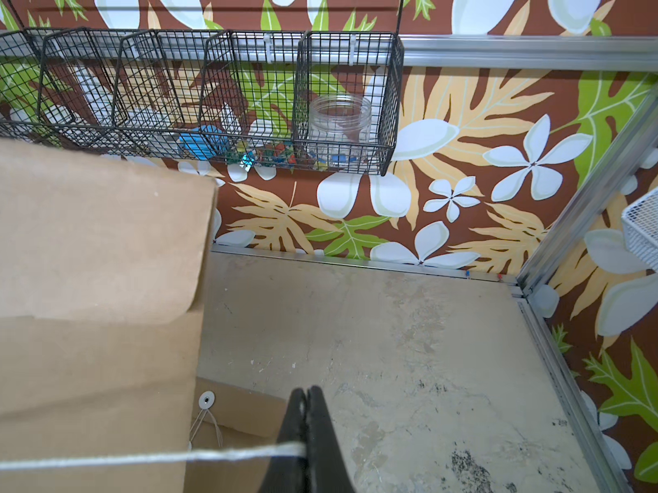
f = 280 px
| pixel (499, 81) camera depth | 0.42 m. |
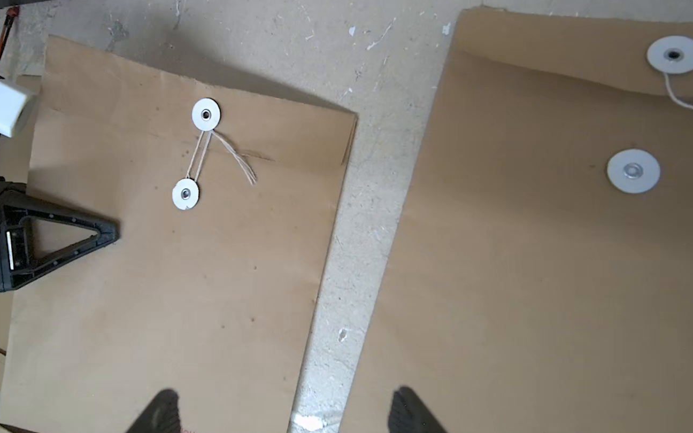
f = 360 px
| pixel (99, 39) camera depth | 0.36 m. |
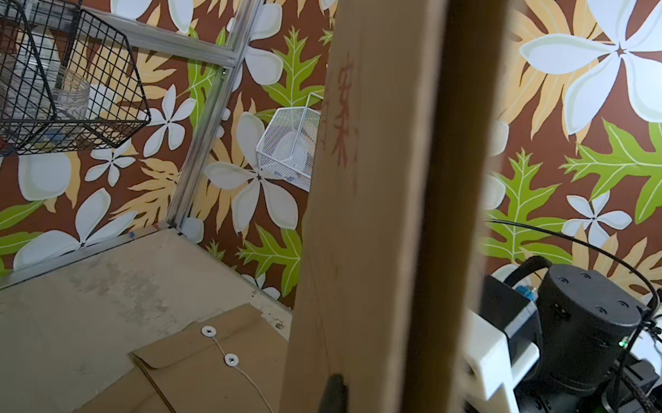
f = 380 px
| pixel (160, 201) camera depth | 0.89 m. |
